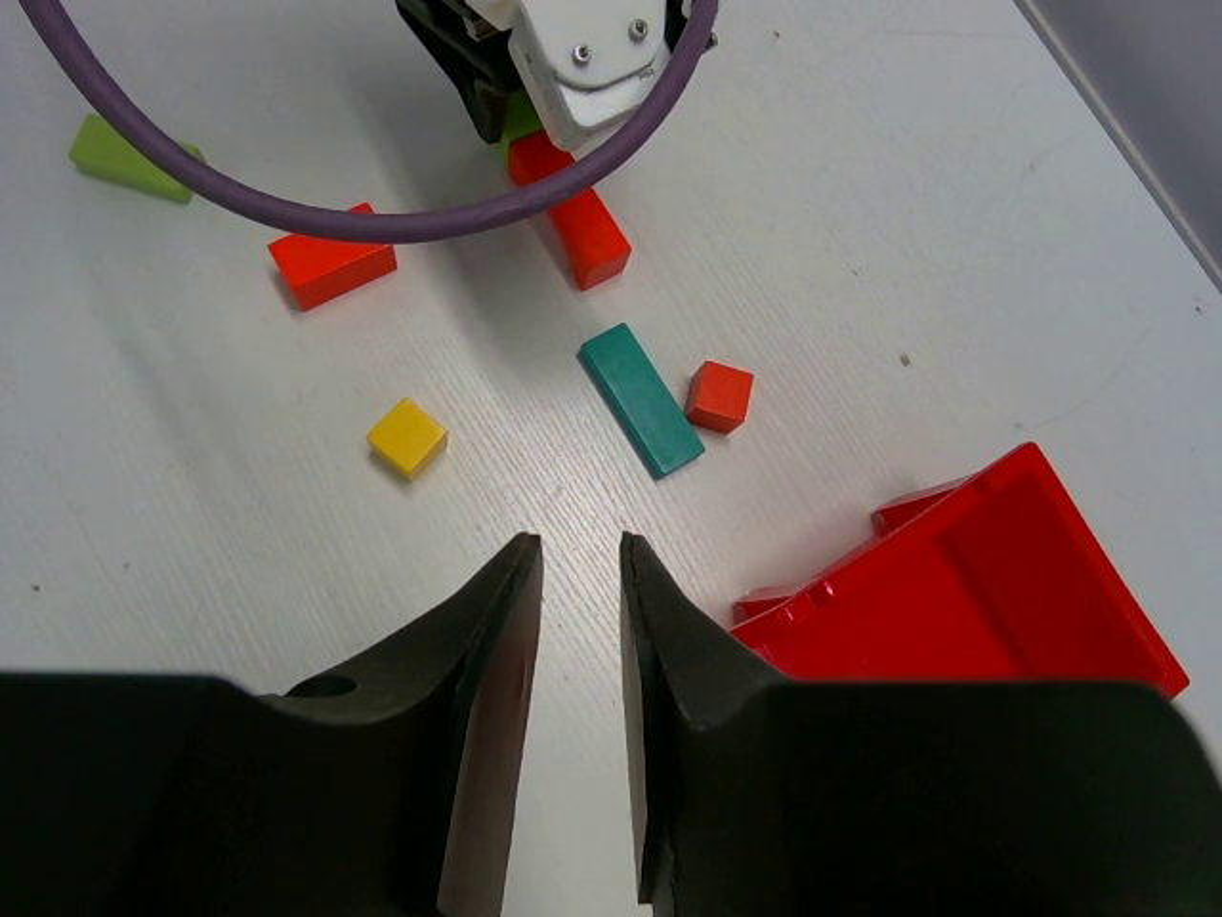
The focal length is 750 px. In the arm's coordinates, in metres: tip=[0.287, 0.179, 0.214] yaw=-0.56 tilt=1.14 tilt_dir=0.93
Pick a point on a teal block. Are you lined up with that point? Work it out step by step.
Teal block: pixel (613, 358)
Spot straight below the gripper: (517, 612)
Error right in the picture ≈ 0.041 m
Error up in the picture ≈ 0.121 m
Picture right, in the arm's axes = (cos(yaw), sin(yaw)) = (cos(-0.56), sin(-0.56)) = (0.847, -0.531)
Picture up, in the arm's axes = (-sin(yaw), cos(yaw)) = (0.531, 0.847)
Move = error right * picture right + error up * picture up = 0.041 * (0.847, -0.531) + 0.121 * (0.531, 0.847) = (0.099, 0.081) m
Target = tip + move = (0.287, 0.179) + (0.099, 0.081) = (0.386, 0.260) m
Length of the move = sqrt(0.099^2 + 0.081^2) = 0.128 m
Lined up (within 0.02 m)? 0.128 >= 0.02, so no
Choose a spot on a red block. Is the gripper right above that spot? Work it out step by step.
Red block: pixel (319, 268)
Spot straight below the gripper: (517, 612)
Error right in the picture ≈ -0.096 m
Error up in the picture ≈ 0.149 m
Picture right, in the arm's axes = (cos(yaw), sin(yaw)) = (cos(-0.56), sin(-0.56)) = (0.847, -0.531)
Picture up, in the arm's axes = (-sin(yaw), cos(yaw)) = (0.531, 0.847)
Move = error right * picture right + error up * picture up = -0.096 * (0.847, -0.531) + 0.149 * (0.531, 0.847) = (-0.002, 0.177) m
Target = tip + move = (0.287, 0.179) + (-0.002, 0.177) = (0.285, 0.356) m
Length of the move = sqrt((-0.002)^2 + 0.177^2) = 0.177 m
Lined up (within 0.02 m)? 0.177 >= 0.02, so no
